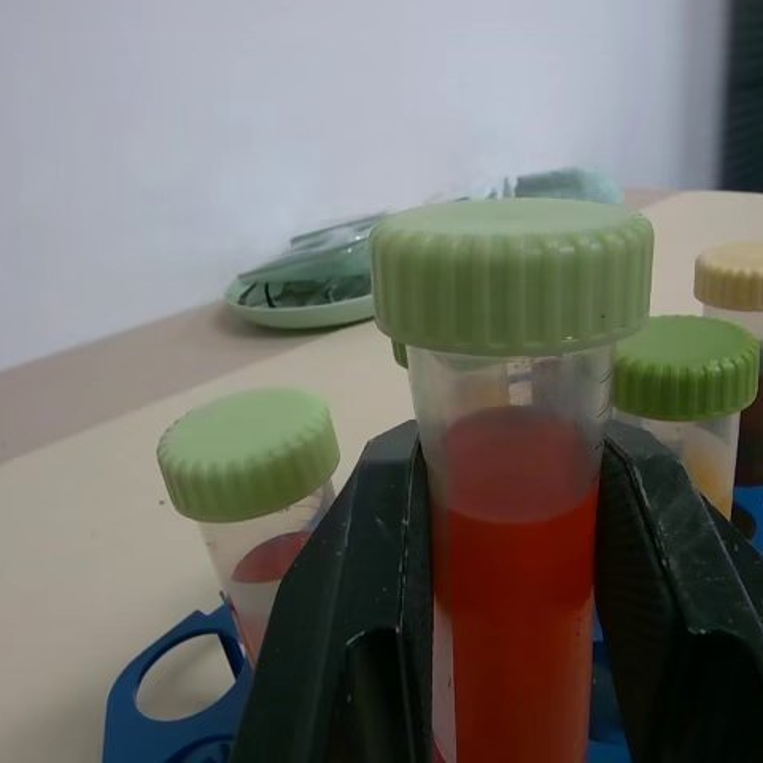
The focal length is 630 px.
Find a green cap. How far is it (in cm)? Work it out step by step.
Position in the image: (244, 457)
Opposite edges: (165, 483), (332, 427)
Span in the image = √((332 − 165)² + (483 − 427)²) = 176 px
Actual span ≈ 3.4 cm
Distance = focal length × actual span / span in the image = 630 × 3.4 / 176 = 12.2 cm
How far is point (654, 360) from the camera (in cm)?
13.0
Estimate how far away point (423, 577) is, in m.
0.072
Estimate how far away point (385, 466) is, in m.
0.079
